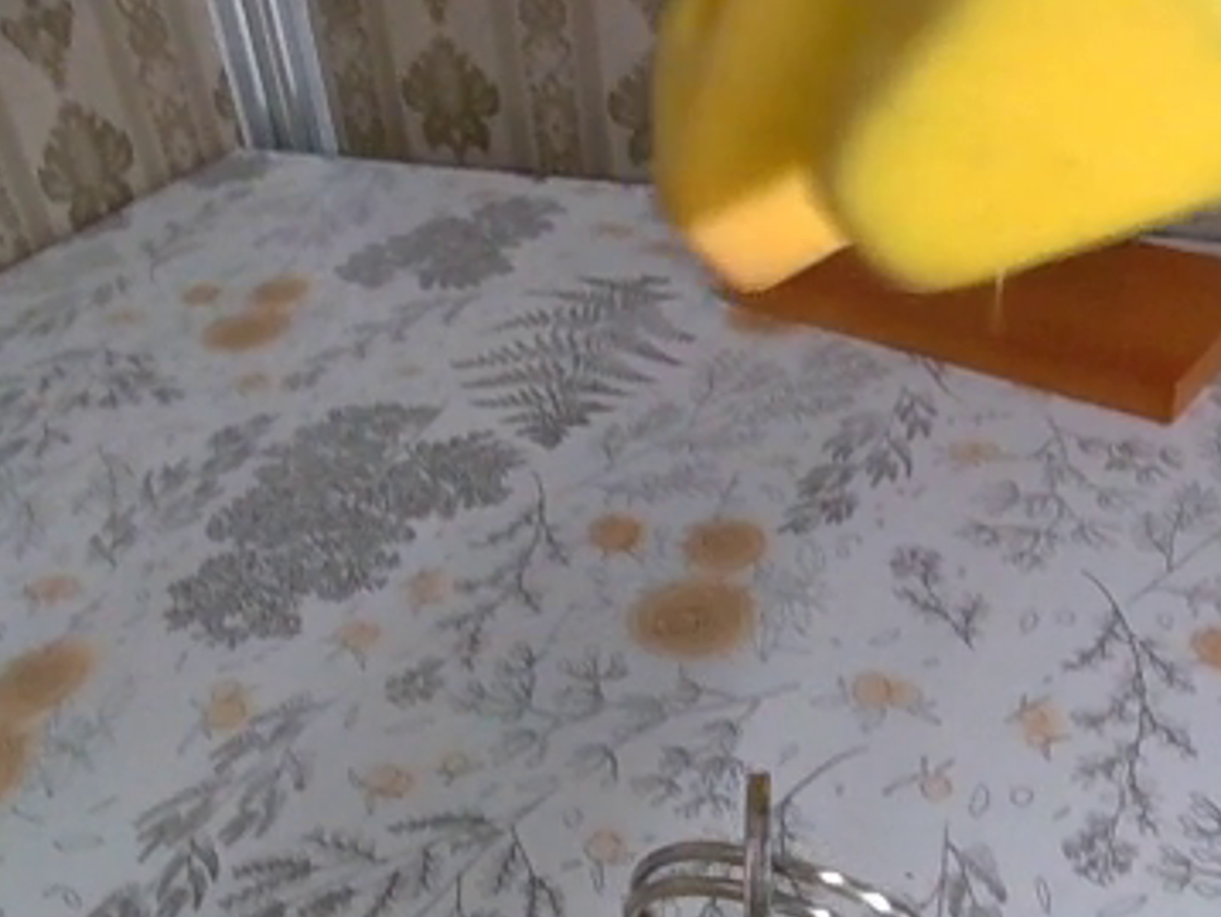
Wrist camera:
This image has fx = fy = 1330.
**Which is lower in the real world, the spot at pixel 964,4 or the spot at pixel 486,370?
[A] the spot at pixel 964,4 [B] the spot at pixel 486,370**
[B] the spot at pixel 486,370

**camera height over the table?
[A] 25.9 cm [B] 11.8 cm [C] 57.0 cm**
[A] 25.9 cm

